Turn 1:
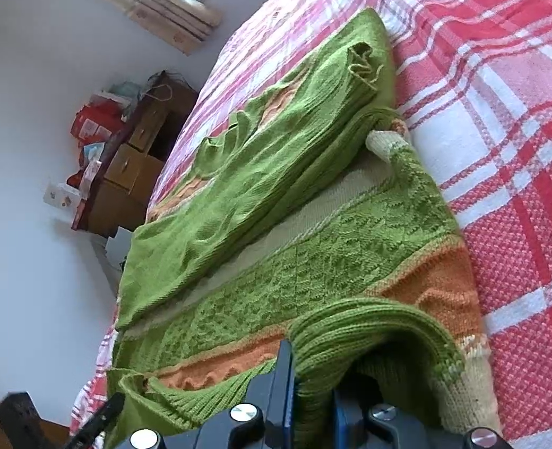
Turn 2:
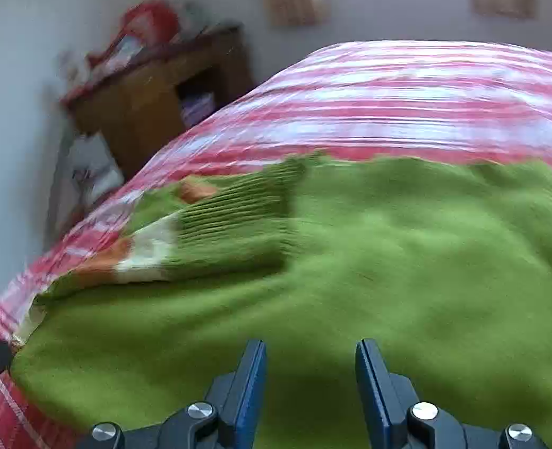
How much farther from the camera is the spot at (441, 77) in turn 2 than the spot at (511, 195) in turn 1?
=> 427 millimeters.
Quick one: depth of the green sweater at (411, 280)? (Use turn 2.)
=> 163 millimeters.
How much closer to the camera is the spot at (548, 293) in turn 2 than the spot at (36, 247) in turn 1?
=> 1485 millimeters.
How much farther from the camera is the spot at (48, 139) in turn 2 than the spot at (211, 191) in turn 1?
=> 1150 millimeters.
